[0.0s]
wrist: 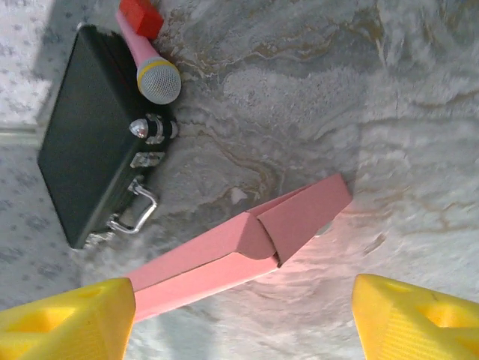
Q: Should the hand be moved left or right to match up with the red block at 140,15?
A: left
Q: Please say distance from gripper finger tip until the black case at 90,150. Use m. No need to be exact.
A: 0.38 m
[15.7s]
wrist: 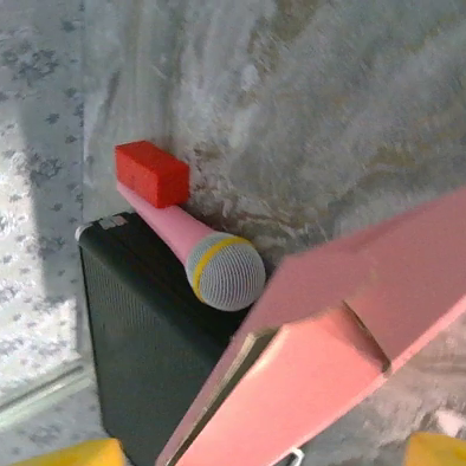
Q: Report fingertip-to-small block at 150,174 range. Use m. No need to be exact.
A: 0.28 m
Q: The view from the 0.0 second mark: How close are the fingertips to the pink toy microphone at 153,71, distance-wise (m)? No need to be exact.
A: 0.30 m
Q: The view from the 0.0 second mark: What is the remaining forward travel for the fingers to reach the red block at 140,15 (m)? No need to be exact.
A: 0.35 m
